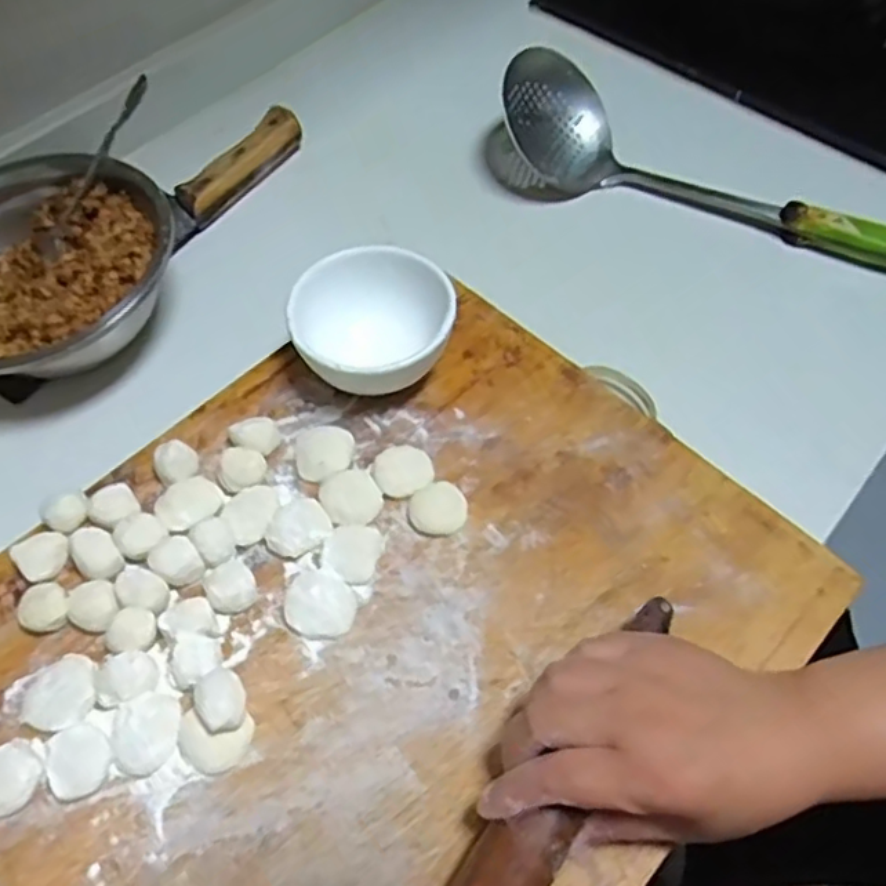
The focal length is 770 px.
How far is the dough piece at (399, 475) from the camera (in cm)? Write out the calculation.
Endpoints: (371, 471), (434, 471)
Real size ~ 3.7 cm
Size in pixels = 434 - 371 = 63 px
Depth = focal length * real size / size in pixels = 770 * 3.7 / 63 = 45.2 cm
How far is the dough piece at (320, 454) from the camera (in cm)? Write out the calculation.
Endpoints: (293, 451), (354, 451)
Real size ~ 3.6 cm
Size in pixels = 354 - 293 = 61 px
Depth = focal length * real size / size in pixels = 770 * 3.6 / 61 = 45.4 cm
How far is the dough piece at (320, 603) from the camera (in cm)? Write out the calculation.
Endpoints: (282, 604), (358, 604)
Real size ~ 4.0 cm
Size in pixels = 358 - 282 = 76 px
Depth = focal length * real size / size in pixels = 770 * 4.0 / 76 = 40.5 cm
